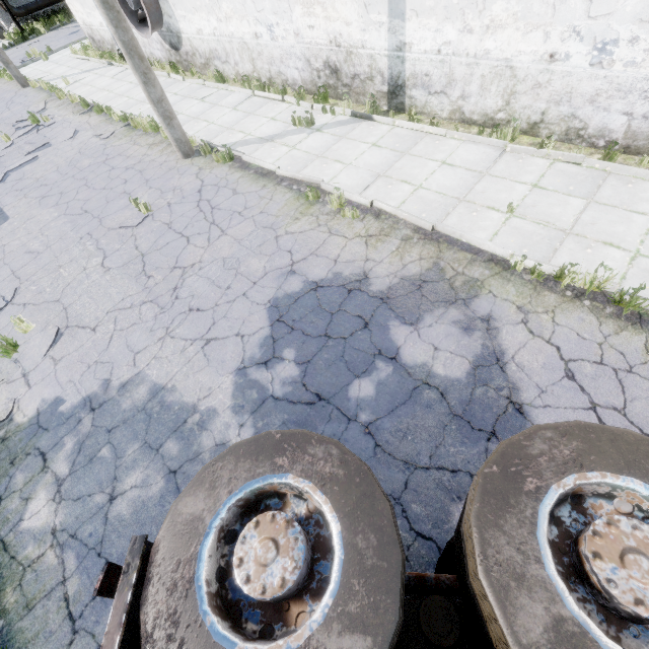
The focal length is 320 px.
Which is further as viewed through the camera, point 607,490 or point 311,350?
point 311,350

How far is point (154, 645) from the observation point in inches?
54.9

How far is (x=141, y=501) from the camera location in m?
4.45

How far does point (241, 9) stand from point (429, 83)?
692cm

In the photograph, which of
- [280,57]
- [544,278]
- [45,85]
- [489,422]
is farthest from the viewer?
[45,85]

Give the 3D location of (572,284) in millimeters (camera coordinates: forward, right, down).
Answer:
(5117, 3910, -632)

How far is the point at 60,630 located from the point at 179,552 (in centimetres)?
402

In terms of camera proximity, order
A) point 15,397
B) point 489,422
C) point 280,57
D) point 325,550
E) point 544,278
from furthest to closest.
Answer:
point 280,57 > point 15,397 > point 544,278 > point 489,422 > point 325,550

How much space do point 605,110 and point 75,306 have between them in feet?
37.7

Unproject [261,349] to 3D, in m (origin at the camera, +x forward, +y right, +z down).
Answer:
(5.50, -1.07, 0.42)

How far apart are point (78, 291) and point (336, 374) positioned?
625 cm

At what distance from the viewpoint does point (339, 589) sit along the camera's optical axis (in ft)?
4.66

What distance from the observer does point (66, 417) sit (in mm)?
5422

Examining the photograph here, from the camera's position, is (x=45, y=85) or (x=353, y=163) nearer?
(x=353, y=163)

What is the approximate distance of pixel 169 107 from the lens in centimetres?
888

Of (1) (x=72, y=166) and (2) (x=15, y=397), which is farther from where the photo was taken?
(1) (x=72, y=166)

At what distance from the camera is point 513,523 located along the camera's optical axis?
58.2 inches

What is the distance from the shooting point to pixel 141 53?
7895 millimetres

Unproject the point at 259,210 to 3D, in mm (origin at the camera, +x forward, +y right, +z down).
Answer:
(7727, -1557, -2716)

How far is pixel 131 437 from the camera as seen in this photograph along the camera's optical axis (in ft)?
16.4

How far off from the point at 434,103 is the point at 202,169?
21.5 feet

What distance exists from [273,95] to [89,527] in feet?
41.3

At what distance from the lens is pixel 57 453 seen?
5.07 metres
